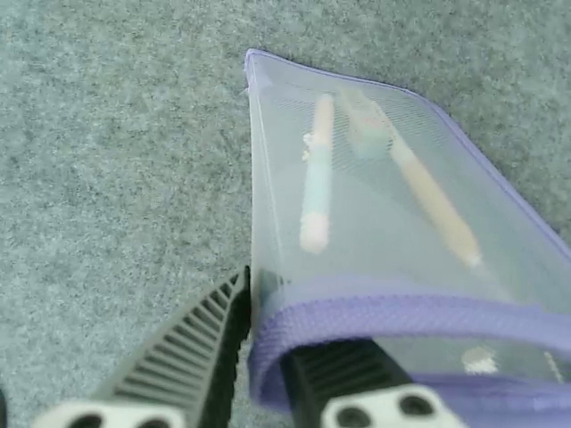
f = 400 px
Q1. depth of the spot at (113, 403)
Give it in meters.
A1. 0.075 m

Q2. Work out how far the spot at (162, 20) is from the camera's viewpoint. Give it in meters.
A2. 0.259 m

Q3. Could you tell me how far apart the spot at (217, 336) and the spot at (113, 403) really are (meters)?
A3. 0.027 m

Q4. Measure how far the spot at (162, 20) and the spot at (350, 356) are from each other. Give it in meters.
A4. 0.248 m

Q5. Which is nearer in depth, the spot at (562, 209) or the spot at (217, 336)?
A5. the spot at (217, 336)

